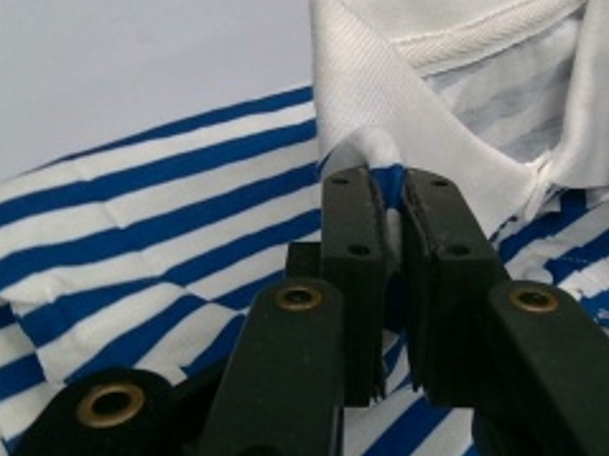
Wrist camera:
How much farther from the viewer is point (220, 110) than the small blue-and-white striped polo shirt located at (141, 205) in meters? 0.043 m
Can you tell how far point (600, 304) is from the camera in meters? 0.183 m
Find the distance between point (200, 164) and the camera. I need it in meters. 0.200 m
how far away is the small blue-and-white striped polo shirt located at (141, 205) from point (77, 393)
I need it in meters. 0.124 m
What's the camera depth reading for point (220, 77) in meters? 0.239 m
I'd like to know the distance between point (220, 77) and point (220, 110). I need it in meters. 0.022 m
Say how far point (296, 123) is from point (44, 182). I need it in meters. 0.096 m
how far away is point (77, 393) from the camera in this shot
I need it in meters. 0.063 m
